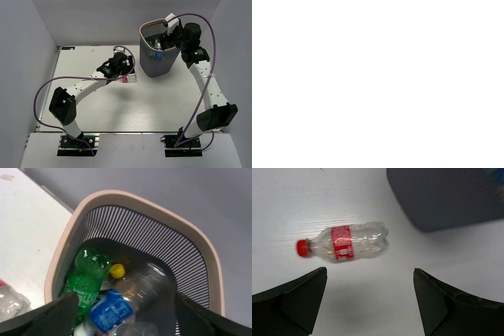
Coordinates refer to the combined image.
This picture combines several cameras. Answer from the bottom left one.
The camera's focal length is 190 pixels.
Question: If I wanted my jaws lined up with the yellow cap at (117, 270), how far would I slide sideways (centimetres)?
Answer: left: 3.3

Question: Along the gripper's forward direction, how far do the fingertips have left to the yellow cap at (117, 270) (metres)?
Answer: 0.205

